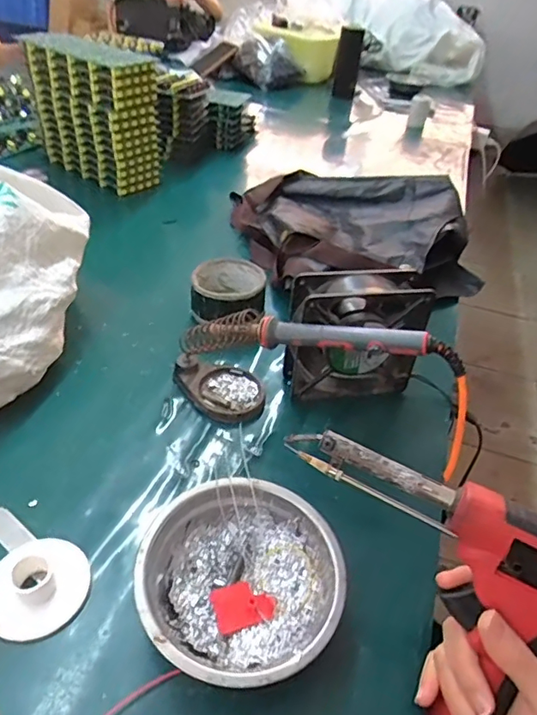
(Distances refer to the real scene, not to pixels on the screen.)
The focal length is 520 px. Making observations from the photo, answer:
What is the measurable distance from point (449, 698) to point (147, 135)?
84.5 cm

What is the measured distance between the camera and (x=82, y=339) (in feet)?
1.830

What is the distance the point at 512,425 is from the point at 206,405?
1289 mm

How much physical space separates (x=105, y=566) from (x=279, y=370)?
0.242 metres

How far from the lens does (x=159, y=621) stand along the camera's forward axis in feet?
0.986

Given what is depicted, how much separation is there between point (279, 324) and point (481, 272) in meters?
1.966

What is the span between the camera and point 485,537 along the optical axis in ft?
0.952

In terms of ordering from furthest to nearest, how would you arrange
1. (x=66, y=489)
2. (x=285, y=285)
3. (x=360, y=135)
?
(x=360, y=135) > (x=285, y=285) > (x=66, y=489)

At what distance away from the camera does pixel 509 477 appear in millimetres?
1362

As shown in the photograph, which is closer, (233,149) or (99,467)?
(99,467)

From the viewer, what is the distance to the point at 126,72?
0.778 meters

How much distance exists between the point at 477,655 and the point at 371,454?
0.129 meters

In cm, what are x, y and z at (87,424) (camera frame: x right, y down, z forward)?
(-15.9, 5.9, 45.7)

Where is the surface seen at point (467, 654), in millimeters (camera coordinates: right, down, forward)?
(116, 174, 302)

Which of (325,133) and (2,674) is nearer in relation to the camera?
(2,674)

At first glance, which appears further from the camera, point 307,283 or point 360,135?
point 360,135

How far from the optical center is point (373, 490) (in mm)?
322

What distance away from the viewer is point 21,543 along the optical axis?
0.362m

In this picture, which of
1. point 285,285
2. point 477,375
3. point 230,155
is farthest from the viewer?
point 477,375

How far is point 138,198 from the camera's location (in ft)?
2.888

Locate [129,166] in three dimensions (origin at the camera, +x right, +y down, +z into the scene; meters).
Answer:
(-0.227, -0.312, 0.847)

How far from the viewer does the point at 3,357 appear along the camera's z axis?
43.1 cm

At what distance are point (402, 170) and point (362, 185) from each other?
1.413ft
